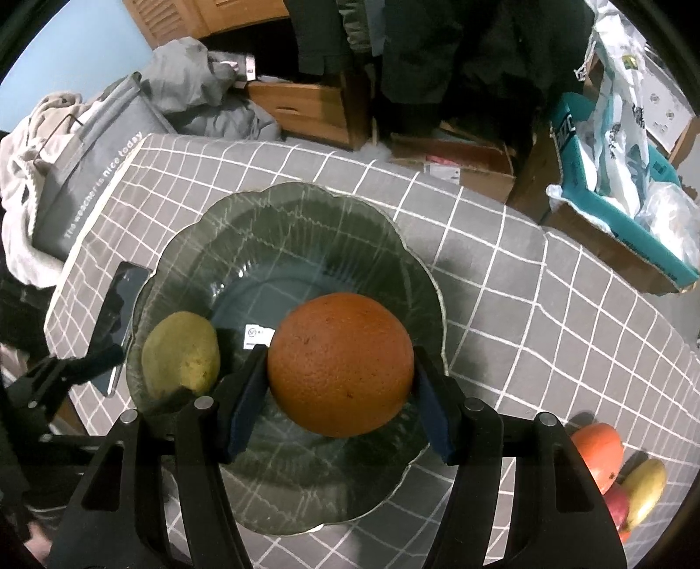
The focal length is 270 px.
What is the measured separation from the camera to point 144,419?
0.205 feet

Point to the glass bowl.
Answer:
(306, 228)

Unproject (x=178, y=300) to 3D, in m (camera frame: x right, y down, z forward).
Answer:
(-0.140, 0.015, 0.206)

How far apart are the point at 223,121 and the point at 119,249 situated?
0.509 m

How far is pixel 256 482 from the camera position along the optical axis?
165mm

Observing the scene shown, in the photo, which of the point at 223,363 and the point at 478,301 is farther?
the point at 223,363

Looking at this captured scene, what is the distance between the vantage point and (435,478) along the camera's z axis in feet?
0.429

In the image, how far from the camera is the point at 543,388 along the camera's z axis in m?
0.138

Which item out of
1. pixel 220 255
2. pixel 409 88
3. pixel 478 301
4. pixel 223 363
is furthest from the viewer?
pixel 409 88

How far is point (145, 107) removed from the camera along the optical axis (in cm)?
30.8

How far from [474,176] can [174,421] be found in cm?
57.2

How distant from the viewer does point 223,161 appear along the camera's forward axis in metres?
0.260

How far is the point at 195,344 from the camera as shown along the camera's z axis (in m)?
0.170

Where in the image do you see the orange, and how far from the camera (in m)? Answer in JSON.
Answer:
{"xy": [340, 363], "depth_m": 0.089}

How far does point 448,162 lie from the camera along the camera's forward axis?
534mm

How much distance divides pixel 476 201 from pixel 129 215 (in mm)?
417

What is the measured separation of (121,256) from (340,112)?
57.2 cm

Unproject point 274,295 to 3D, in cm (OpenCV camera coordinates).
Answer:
(-5.3, 1.0, 21.7)

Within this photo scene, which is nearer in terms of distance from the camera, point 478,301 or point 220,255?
point 478,301
